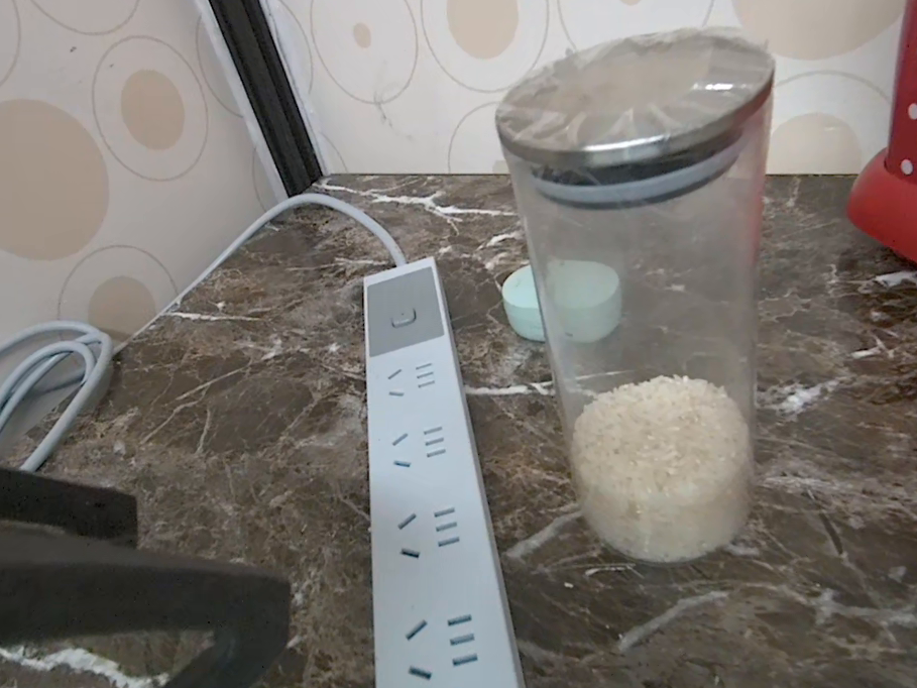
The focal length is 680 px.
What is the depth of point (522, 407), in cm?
32.5
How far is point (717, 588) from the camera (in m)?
0.233
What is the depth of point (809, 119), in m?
0.436
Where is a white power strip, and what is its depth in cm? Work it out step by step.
Pixel: (421, 514)
Endpoints: (373, 611), (505, 584)
Span in pixels = √((505 - 373)² + (611 - 584)²) = 135 px
Actual span ≈ 4.5 cm
Distance = focal length × actual span / span in pixels = 680 × 4.5 / 135 = 22.7 cm
